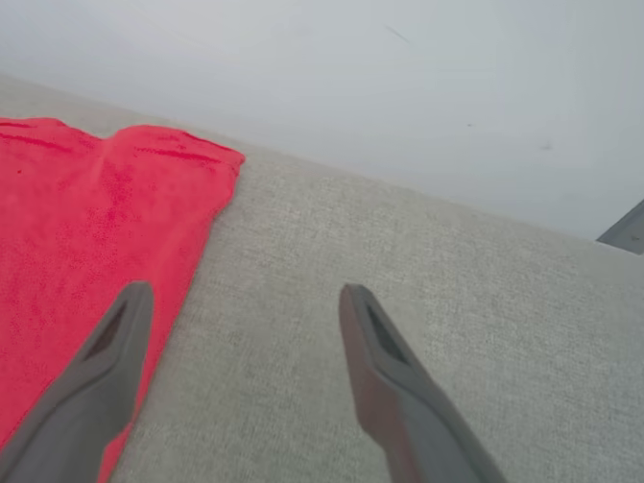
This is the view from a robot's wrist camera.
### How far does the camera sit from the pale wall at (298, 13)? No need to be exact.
37 cm

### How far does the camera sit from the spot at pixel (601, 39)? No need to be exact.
36 cm

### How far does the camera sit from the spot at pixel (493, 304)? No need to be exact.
27 cm

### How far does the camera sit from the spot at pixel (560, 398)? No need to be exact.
25 cm

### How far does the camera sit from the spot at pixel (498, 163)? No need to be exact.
46 cm

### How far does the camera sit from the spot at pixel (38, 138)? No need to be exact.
26 cm

